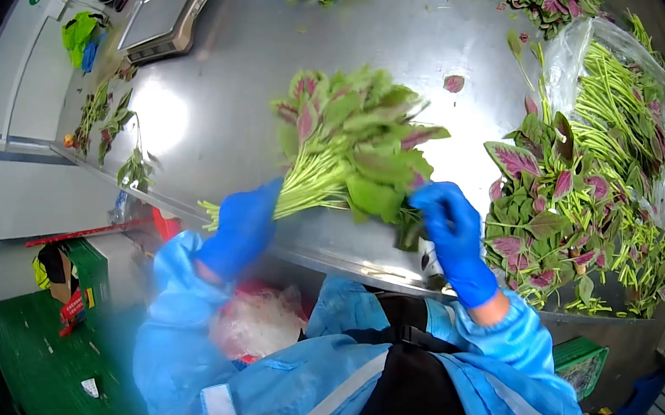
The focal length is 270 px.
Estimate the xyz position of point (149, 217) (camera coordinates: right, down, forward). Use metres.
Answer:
(-1.075, 0.067, 1.286)

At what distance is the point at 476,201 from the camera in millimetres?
484

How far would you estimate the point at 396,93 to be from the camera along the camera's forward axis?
39.6cm

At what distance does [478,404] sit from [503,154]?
458 millimetres

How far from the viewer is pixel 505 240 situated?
440 mm

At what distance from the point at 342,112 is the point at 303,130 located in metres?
0.071

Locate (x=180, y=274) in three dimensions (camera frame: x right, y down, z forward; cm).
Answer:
(-19.0, 8.3, 28.4)

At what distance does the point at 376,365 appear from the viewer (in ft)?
0.777

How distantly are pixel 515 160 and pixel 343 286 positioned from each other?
1.493ft

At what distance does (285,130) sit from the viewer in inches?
20.62

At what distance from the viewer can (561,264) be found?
0.423 m

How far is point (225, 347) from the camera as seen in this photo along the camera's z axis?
104.4 cm

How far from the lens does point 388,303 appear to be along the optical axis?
42.6 cm

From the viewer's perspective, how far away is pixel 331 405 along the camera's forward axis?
183 mm

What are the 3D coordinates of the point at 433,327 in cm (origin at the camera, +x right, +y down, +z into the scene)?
(15.7, 19.2, 36.6)

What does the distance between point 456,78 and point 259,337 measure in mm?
1154
